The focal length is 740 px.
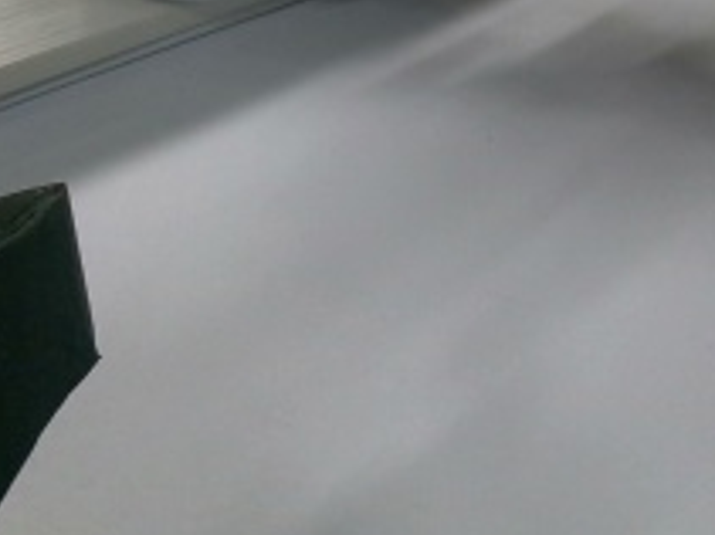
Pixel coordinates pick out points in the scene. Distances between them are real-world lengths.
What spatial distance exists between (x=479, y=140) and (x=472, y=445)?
0.359 ft

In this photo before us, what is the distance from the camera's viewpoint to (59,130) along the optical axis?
226mm

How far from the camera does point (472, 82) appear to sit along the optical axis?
0.26 m

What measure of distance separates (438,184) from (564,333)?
61 millimetres

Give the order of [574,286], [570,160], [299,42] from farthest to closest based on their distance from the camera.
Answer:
[299,42]
[570,160]
[574,286]

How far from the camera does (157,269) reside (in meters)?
0.19

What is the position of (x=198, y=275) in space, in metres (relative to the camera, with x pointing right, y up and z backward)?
(-0.041, -0.002, -0.192)

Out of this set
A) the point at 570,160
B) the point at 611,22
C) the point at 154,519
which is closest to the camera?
the point at 154,519

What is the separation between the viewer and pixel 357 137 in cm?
23.3

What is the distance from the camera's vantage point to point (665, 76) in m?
0.27

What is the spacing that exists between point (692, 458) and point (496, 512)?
0.05 m

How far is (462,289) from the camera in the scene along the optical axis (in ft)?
0.64

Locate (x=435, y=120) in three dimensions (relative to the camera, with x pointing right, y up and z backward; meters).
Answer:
(0.026, 0.049, -0.243)

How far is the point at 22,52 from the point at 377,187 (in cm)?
11.8

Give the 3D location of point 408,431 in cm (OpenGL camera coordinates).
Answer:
(1.1, -3.6, -16.5)

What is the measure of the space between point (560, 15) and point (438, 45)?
6.0cm

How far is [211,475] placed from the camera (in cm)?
15.6

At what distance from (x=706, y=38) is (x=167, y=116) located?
0.703 ft

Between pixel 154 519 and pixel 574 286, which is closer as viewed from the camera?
pixel 154 519

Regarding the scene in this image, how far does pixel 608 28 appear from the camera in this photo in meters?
0.29

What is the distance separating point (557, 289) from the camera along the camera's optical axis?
0.642 feet

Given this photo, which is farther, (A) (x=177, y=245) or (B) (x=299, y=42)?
(B) (x=299, y=42)

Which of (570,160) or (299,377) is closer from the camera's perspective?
(299,377)
